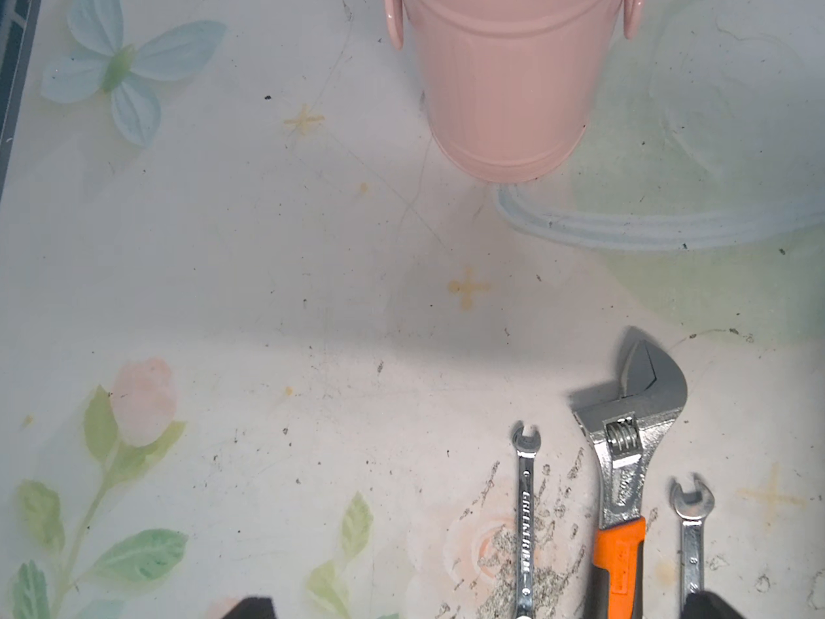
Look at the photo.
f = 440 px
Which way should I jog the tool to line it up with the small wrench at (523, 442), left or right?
Right
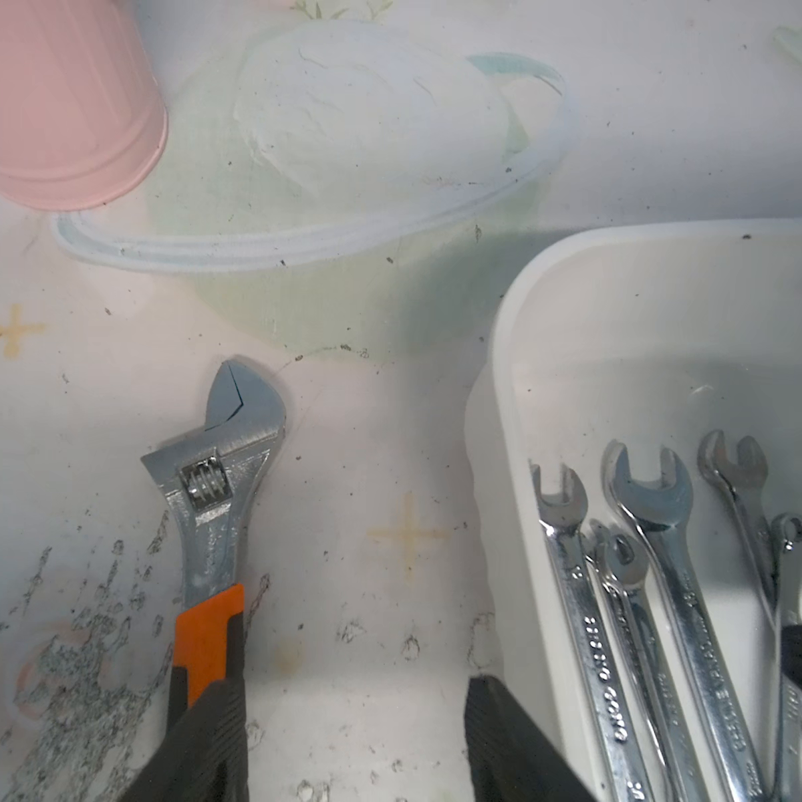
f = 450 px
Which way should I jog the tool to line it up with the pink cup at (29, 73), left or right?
Left
